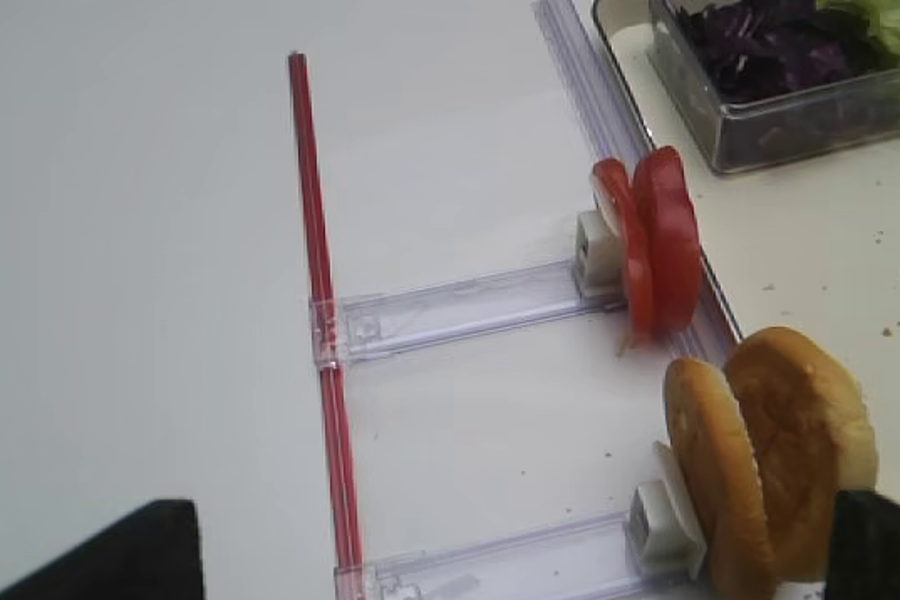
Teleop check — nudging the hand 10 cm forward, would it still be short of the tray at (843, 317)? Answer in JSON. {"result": true}
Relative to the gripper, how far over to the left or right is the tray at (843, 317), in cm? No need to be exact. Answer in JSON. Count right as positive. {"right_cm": 16}
